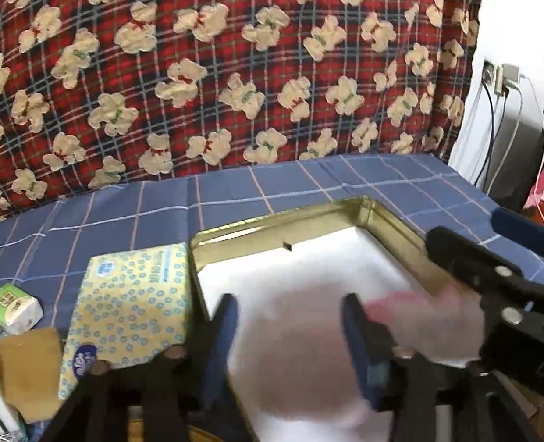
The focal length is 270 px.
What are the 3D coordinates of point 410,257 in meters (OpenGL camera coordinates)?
(0.138, -0.036, -0.240)

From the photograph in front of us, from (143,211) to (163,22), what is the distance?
0.266 metres

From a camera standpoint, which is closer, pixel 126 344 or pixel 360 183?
pixel 126 344

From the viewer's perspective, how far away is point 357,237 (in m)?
0.287

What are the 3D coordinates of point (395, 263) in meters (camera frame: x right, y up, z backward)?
(0.129, -0.044, -0.256)

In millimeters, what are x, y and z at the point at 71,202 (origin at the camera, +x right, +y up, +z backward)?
(-334, 35, -354)

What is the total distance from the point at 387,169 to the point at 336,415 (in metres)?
0.439

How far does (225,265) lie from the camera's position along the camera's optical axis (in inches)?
9.81

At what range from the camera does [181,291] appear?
0.560 feet

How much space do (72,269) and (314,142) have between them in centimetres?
43.9

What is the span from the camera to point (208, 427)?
13.4 cm

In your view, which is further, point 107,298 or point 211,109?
point 211,109

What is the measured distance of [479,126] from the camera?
22.53 inches

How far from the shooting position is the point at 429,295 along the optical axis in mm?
222

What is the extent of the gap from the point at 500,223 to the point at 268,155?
39.2cm

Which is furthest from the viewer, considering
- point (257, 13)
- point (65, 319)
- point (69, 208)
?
point (69, 208)

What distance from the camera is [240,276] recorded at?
0.240 meters

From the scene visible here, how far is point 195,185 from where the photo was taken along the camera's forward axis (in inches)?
15.55

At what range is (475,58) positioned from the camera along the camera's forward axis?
448 millimetres

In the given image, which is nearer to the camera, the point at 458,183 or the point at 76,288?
the point at 76,288

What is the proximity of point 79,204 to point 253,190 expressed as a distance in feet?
0.942

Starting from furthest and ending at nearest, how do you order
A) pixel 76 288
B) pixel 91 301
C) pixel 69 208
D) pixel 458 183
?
pixel 458 183 → pixel 69 208 → pixel 76 288 → pixel 91 301

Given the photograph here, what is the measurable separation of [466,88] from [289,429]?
2.298ft
